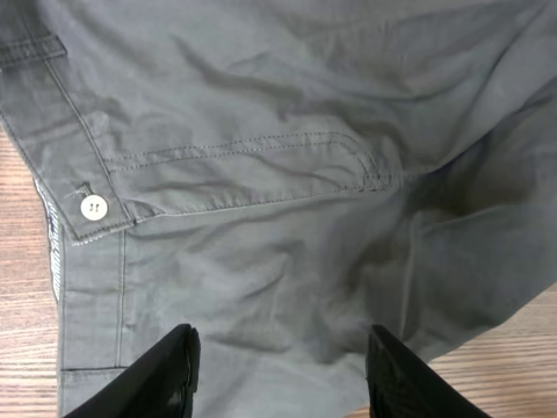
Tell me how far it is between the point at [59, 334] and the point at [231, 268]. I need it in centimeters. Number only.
12.4

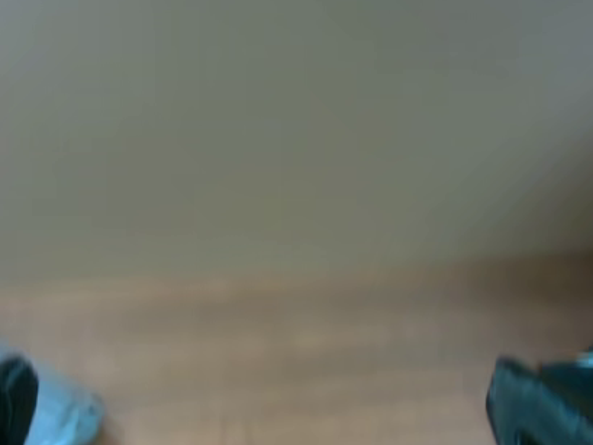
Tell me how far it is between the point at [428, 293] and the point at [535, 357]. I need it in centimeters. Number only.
19.0

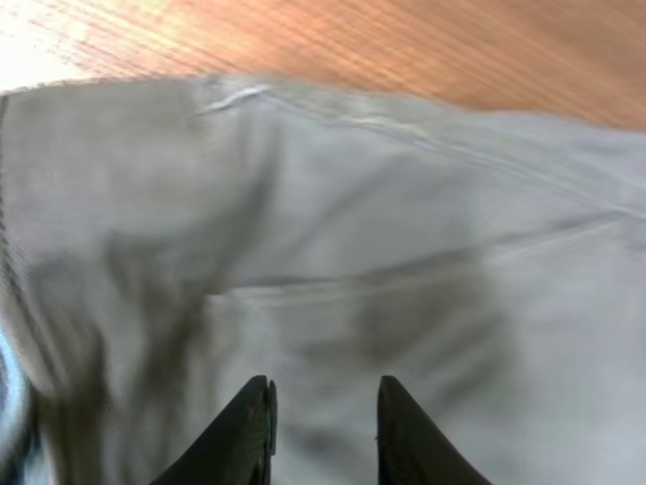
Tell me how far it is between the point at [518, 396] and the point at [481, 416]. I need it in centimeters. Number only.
1.7

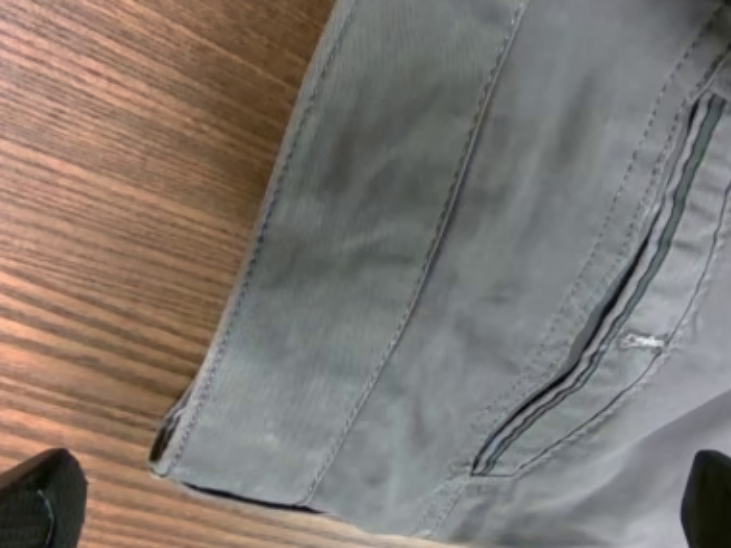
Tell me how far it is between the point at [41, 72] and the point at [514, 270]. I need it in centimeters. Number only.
12.4

